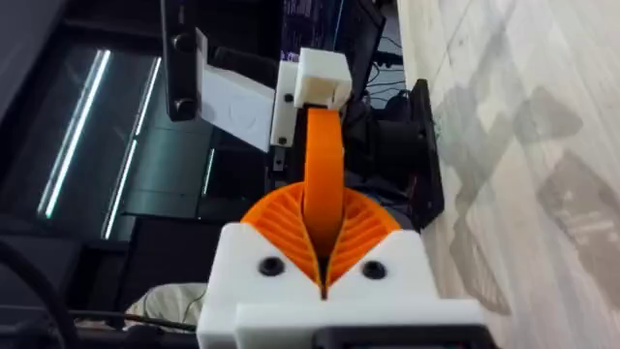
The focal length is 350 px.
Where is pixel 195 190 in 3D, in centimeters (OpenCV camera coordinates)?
(-105.9, 19.5, 315.3)

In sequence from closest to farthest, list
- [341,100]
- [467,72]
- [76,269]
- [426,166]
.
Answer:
[341,100], [467,72], [426,166], [76,269]

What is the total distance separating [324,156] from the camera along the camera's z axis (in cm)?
14.5

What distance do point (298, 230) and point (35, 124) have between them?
332.2 cm

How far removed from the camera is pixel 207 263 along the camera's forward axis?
1756 mm

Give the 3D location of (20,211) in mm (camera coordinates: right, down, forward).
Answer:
(-2084, 307, 2514)

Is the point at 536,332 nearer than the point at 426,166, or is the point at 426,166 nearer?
the point at 536,332

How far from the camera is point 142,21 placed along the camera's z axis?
9.785ft

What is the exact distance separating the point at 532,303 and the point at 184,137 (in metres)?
3.31

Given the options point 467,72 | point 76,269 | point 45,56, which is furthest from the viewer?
point 45,56

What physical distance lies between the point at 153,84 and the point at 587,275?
3.43 meters

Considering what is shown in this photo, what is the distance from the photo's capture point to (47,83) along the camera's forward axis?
2.78 metres

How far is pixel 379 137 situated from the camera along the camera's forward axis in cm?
42.9

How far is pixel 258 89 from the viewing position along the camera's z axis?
12.78 inches

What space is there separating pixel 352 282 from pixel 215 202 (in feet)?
10.76

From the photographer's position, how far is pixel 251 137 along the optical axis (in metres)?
0.34

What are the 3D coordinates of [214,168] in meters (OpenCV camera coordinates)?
(-0.935, -0.004, 3.326)

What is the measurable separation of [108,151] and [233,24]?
150.1 centimetres

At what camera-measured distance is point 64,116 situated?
9.064 ft

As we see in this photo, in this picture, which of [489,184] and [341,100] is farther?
[489,184]

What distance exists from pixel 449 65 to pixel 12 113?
3.17m

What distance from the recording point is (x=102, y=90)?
297.3 centimetres

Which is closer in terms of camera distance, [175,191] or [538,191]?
[538,191]
